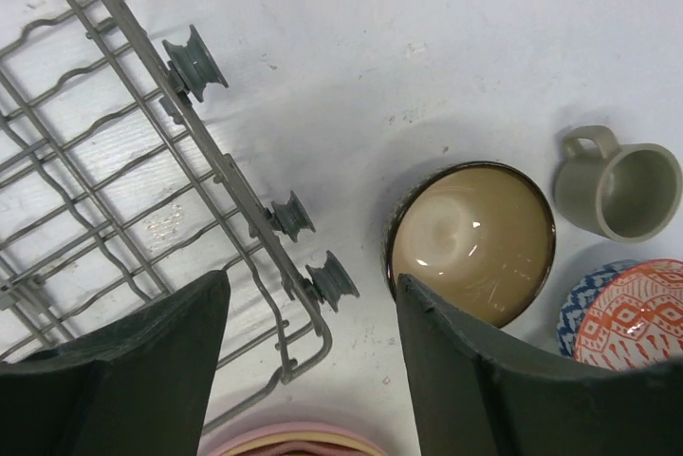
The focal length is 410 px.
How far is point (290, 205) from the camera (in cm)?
25.1
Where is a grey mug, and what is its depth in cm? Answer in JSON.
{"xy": [623, 185], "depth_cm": 30.2}
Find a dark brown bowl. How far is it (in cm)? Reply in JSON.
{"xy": [470, 238], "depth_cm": 30.0}
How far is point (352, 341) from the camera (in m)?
0.315
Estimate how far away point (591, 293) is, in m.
0.284
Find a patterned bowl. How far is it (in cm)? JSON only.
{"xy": [648, 314], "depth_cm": 33.3}
